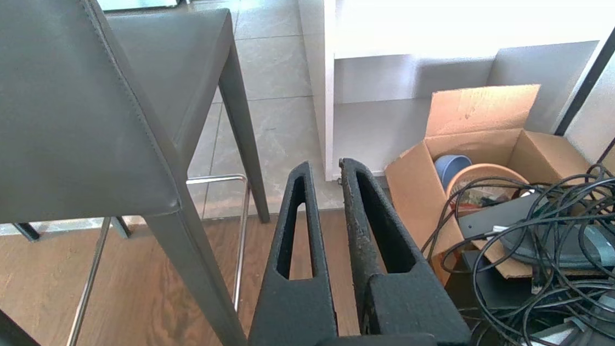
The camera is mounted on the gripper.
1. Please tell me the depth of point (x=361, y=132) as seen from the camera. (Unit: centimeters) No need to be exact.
105 centimeters.
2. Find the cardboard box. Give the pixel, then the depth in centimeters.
(x=490, y=145), 86 centimeters
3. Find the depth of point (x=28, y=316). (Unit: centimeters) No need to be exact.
79 centimeters.
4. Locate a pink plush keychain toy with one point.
Can't see any pink plush keychain toy.
